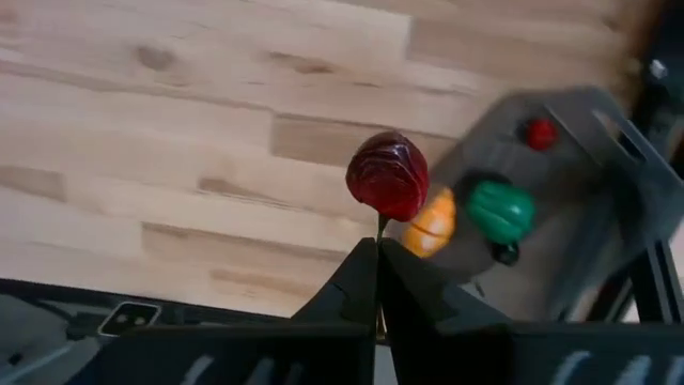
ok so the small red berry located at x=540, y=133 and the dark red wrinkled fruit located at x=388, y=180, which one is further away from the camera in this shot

The small red berry is the more distant one.

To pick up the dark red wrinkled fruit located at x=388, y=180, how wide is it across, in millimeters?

I'd put it at 26 millimetres.

